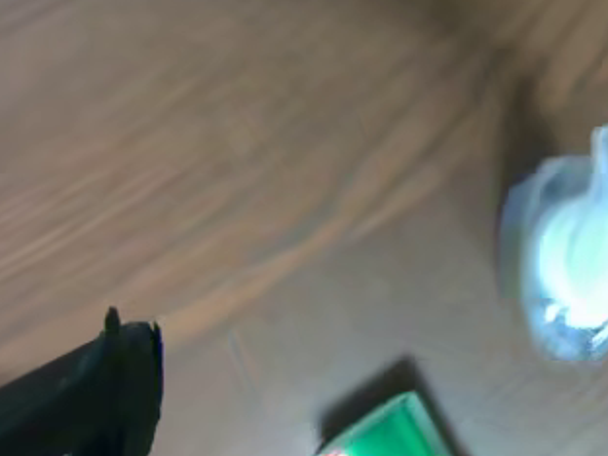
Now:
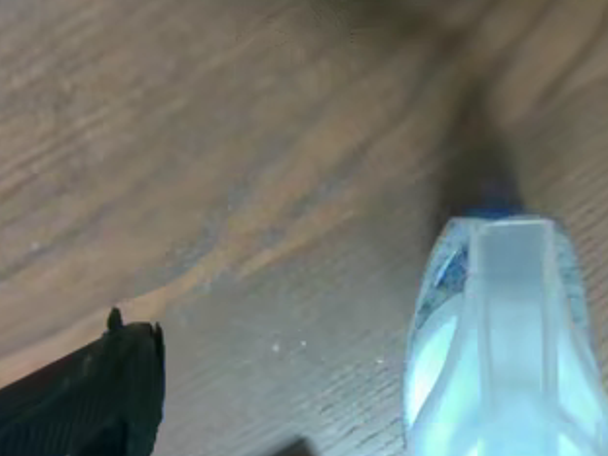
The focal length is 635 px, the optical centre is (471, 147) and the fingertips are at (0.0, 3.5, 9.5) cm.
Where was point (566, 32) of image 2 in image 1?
[587, 40]
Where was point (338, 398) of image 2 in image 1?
[436, 322]
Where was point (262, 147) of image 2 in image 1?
[364, 138]
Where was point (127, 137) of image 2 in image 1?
[261, 135]
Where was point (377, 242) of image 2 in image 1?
[459, 204]
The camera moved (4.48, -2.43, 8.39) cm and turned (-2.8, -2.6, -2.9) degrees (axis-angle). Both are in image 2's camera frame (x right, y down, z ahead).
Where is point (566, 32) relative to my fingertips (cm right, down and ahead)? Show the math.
In image 1: (587, 40)
Lens distortion: small
Corrected for the turn = (587, 40) rotated by (2.8, 2.6, 2.9) degrees = (624, 13)
Parallax in x = 624 - 566 = 58 px
Pixels from centre = 624 - 471 = 153 px
Depth = (focal length * move right - pixels from centre * move ahead) / parallax = (635 * 4.48 - 153 * 8.39) / 58 = (2844.8 - 1283.67) / 58 = 1561.13 / 58 = 26.9 cm
Right of the camera = (x - centre x) * depth / focal length = (566 - 471) * 26.9 / 635 = 4.0 cm
Down from the camera = (y - centre y) * depth / focal length = (32 - 147) * 26.9 / 635 = -4.9 cm
Offset = (right, down, depth) - fingertips = (4.0, -4.9, 26.9) - (0.0, 3.5, 9.5) = (4.0, -8.4, 17.4) cm
If I closed now, would that point be between the fingertips? no
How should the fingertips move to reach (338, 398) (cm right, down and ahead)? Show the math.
In image 1: (436, 322)
Lens distortion: small
Corrected for the turn = (436, 322) rotated by (2.8, 2.6, 2.9) degrees = (457, 288)
Parallax in x = 457 - 338 = 119 px
Pixels from centre = 457 - 471 = -14 px
Depth = (focal length * move right - pixels from centre * move ahead) / parallax = (635 * 4.48 - (-14) * 8.39) / 119 = (2844.8 - (-117.46)) / 119 = 2962.26 / 119 = 24.9 cm
Right of the camera = (x - centre x) * depth / focal length = (338 - 471) * 24.9 / 635 = -5.2 cm
Down from the camera = (y - centre y) * depth / focal length = (398 - 147) * 24.9 / 635 = 9.8 cm
Offset = (right, down, depth) - fingertips = (-5.2, 9.8, 24.9) - (0.0, 3.5, 9.5) = (-5.2, 6.3, 15.4) cm
If I closed now, would that point be between the fingertips? no
